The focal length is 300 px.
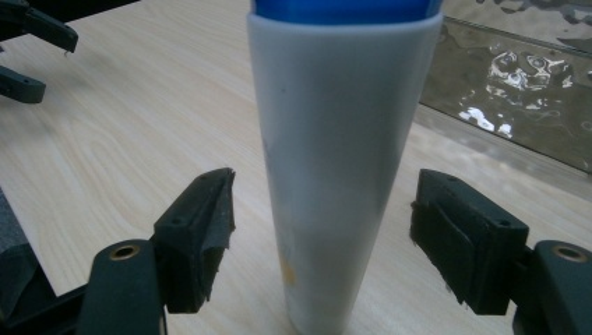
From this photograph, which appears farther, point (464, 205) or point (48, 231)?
point (48, 231)

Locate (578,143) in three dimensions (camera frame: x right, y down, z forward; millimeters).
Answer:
(190, -16, 202)

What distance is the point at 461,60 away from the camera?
0.730ft

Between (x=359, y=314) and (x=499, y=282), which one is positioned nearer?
(x=499, y=282)

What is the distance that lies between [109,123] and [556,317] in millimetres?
311

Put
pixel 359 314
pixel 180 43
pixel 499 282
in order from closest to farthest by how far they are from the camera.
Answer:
pixel 499 282
pixel 359 314
pixel 180 43

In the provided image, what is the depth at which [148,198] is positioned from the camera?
8.30 inches

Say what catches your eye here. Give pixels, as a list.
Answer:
- bottle [335, 161]

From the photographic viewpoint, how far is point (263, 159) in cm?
23.3

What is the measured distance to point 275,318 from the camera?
155 mm

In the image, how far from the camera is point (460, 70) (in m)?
0.228

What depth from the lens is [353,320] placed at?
153mm

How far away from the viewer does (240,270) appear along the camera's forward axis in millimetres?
173

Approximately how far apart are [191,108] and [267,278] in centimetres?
18.1

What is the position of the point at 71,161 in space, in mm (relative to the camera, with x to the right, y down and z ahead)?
(-177, -5, 239)

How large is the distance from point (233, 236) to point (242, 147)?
3.17 inches

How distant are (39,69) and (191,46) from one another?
17.1cm

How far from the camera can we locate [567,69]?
18.3 centimetres
